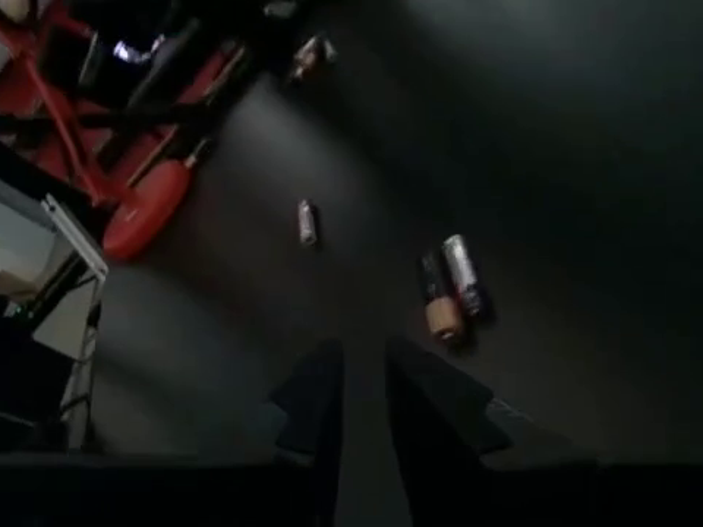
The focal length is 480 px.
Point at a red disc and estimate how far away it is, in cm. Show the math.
Pixel: (141, 217)
Opposite edges: (109, 255), (182, 165)
Span in the image = √((182 − 109)² + (255 − 165)²) = 116 px
True span ≈ 14.0 cm
Distance from the camera = focal length × true span / span in the image = 480 × 14.0 / 116 = 57.9 cm
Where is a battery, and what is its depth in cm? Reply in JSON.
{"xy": [453, 248], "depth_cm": 22.5}
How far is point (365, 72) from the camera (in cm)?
41.4
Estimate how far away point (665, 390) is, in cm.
14.5
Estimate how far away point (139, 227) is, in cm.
54.6
